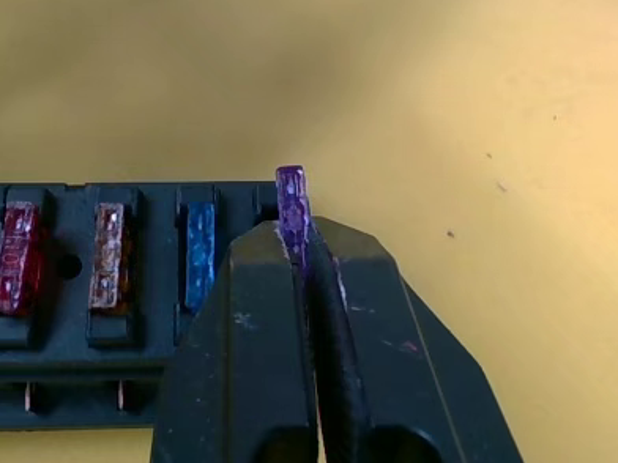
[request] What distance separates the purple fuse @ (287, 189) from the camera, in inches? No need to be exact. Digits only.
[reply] 4
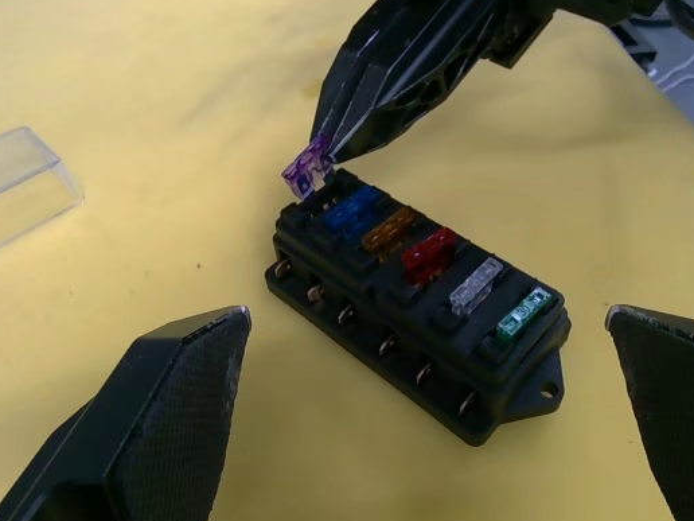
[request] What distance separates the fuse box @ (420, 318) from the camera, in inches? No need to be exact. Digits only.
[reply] 6
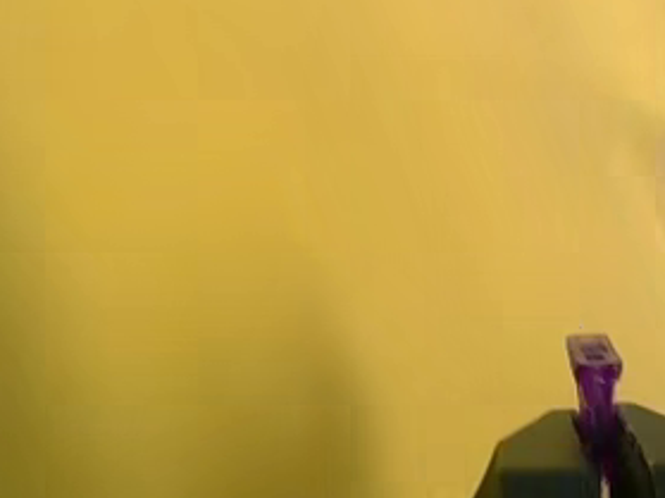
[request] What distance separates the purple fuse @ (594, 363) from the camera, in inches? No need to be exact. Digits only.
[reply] 4
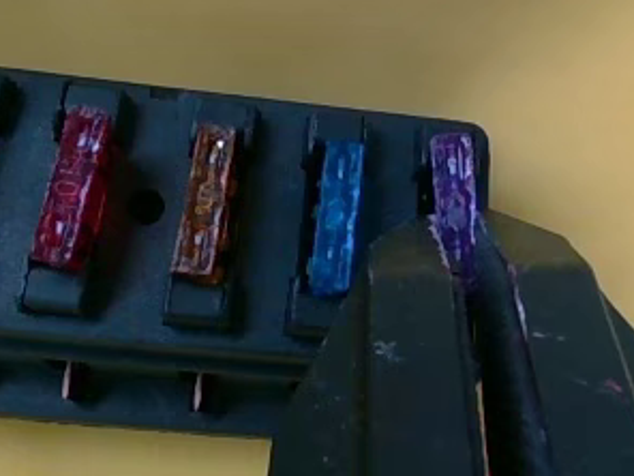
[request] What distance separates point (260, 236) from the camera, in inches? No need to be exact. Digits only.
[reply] 5
